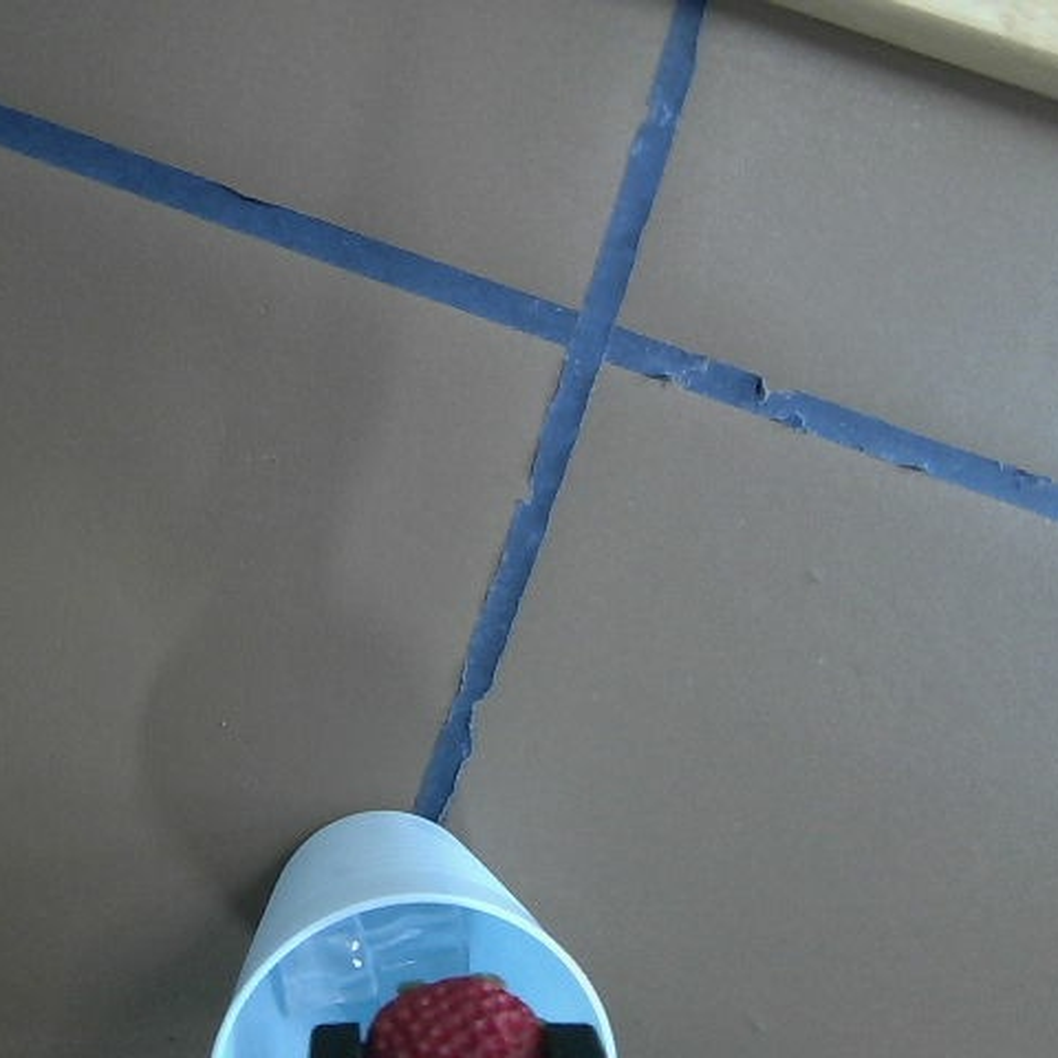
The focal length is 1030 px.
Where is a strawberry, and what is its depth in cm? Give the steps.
Location: (457, 1015)
Edge pixels: (378, 1016), (534, 1016)
Size in the image = 534 − 378 = 156 px
Actual size ≈ 2.5 cm
Depth = focal length × actual size / size in the image = 1030 × 2.5 / 156 = 16.5 cm
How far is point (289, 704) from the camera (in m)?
0.269
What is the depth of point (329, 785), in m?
0.271
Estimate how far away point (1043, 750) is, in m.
0.289
